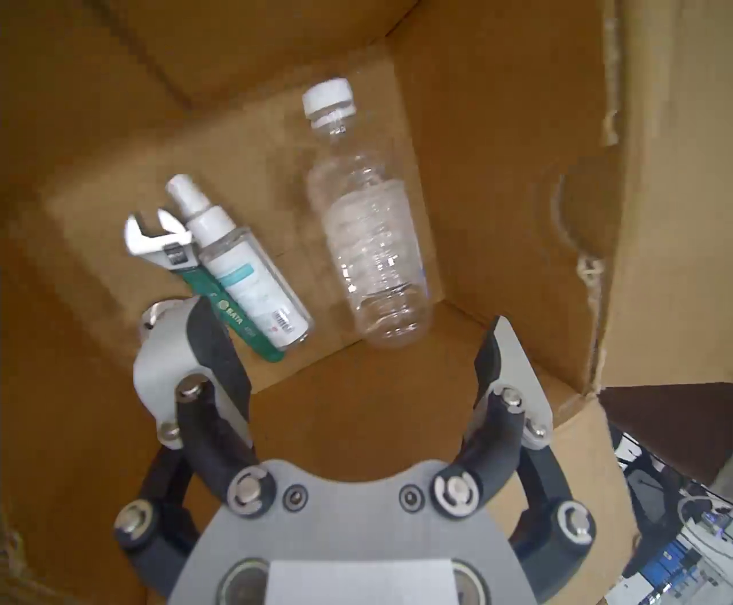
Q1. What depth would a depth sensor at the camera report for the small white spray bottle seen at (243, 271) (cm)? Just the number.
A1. 18.7

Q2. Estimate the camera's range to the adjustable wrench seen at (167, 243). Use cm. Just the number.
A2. 17.9

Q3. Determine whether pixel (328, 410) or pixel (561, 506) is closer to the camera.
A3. pixel (561, 506)

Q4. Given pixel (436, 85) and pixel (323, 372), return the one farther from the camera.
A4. pixel (323, 372)

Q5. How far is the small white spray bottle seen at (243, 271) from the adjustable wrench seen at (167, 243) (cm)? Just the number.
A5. 5.3

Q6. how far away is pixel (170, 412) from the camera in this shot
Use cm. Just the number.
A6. 8.2

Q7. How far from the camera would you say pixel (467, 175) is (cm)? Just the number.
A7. 16.5

